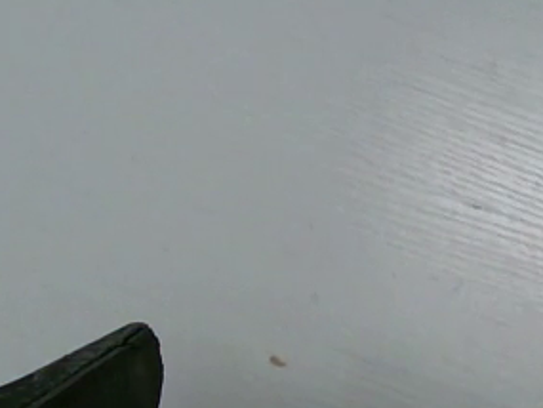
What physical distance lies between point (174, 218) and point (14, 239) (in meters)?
0.074

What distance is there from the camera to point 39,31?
35.9cm

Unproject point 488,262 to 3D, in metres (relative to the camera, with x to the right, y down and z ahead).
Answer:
(0.086, 0.023, 0.287)

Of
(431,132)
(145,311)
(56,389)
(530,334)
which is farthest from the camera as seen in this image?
(145,311)

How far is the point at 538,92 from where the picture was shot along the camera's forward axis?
11.48 inches

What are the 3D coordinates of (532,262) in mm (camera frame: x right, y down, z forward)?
(102, 23, 282)

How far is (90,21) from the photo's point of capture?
35.2cm

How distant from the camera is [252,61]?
12.91 inches

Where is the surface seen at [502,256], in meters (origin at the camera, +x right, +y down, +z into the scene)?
(0.091, 0.020, 0.286)

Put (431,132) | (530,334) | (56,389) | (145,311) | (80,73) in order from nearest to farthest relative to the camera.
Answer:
(56,389) → (530,334) → (431,132) → (145,311) → (80,73)

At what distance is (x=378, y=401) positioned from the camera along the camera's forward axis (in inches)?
11.43

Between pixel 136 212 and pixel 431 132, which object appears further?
pixel 136 212

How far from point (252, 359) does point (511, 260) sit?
0.112m

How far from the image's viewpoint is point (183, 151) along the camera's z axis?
13.00 inches

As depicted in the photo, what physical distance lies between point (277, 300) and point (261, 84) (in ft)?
0.299

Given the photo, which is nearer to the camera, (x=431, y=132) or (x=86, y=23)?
(x=431, y=132)

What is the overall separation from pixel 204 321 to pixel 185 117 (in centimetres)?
8.7

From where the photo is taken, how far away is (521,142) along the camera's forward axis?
11.44 inches

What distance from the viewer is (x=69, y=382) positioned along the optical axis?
115 mm

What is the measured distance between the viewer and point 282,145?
0.318m

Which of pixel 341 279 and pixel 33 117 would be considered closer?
pixel 341 279

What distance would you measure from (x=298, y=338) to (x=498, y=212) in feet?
0.312

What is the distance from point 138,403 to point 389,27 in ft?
0.713
